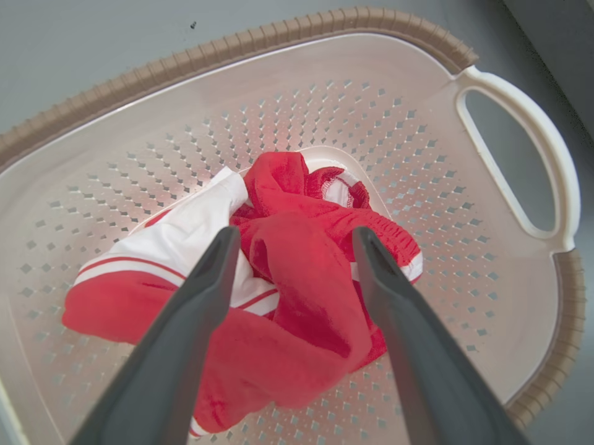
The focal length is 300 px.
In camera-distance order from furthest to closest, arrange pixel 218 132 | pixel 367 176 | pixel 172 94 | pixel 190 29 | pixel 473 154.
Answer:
1. pixel 190 29
2. pixel 367 176
3. pixel 218 132
4. pixel 473 154
5. pixel 172 94

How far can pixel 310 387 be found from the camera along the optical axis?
0.455 ft

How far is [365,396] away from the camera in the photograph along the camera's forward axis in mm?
195

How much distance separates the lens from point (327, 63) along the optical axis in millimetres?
186

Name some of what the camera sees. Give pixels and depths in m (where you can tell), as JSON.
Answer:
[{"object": "clothing", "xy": [296, 277]}, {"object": "basket", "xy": [457, 203], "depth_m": 0.212}]

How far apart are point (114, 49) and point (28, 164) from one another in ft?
0.72

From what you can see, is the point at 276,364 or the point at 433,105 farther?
the point at 433,105

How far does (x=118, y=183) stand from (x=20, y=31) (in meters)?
0.25

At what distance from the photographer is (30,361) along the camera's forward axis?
0.15 metres

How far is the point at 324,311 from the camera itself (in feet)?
0.46

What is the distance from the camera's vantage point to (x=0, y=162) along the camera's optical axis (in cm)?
13.5

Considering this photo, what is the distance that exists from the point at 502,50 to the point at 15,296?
492mm

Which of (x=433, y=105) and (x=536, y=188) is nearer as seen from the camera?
(x=433, y=105)

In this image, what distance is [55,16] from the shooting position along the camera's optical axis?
0.29 meters

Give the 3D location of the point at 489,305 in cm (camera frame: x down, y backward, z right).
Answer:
(5.4, -19.2, 12.6)

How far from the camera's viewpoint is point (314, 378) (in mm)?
138

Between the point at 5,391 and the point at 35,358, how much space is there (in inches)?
0.87

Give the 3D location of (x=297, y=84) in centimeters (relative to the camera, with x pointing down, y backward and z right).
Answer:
(-9.2, -19.9, 0.1)
